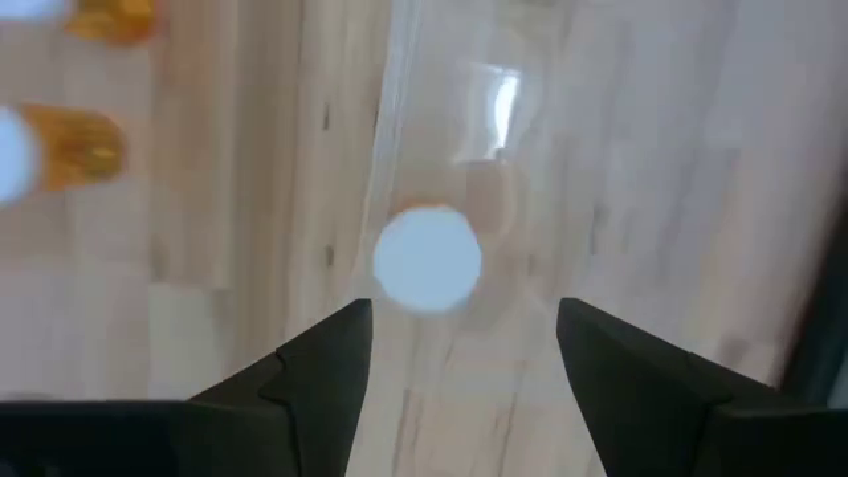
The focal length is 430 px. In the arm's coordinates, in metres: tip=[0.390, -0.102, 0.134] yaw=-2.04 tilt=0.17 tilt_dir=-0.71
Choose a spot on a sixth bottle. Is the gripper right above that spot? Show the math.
Sixth bottle: pixel (428, 259)
Spot straight below the gripper: (444, 252)
Gap right in the image ~ -0.007 m
Gap up in the image ~ -0.002 m
Image right, in the arm's axes = (cos(yaw), sin(yaw)) = (cos(-2.04), sin(-2.04)) = (-0.452, -0.892)
Image up, in the arm's axes = (-sin(yaw), cos(yaw)) = (0.892, -0.452)
Move = gap right * image right + gap up * image up = -0.007 * (-0.452, -0.892) + (-0.002) * (0.892, -0.452) = (0.001, 0.007) m
Goal = tip + move = (0.390, -0.102) + (0.001, 0.007) = (0.391, -0.095) m
Length of the move = sqrt(0.001**2 + 0.007**2) = 0.007 m
Lined up (within 0.02 m)? 0.007 < 0.02, so yes
